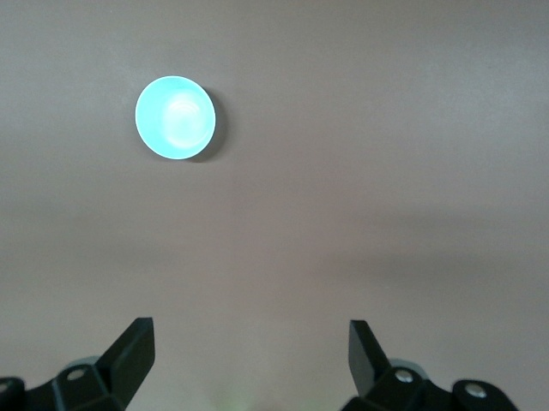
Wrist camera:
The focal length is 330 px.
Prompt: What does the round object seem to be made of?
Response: Probably smooth plastic

Prompt: how about the blue bowl at 176,116, is it farther than 20 centimeters from the camera
Reply YES or NO.
Response: YES

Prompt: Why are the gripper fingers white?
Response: The gripper fingers are actually black, not white.

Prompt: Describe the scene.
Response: A round, light turquoise dish-like object sits on a plain greyish surface, casting a shadow to its right. The two dark fingers of a gripper reach in from the bottom corners. The rest of the surface is empty.

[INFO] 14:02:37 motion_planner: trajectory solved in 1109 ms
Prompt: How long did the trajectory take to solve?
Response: The trajectory was solved in 1109 ms.

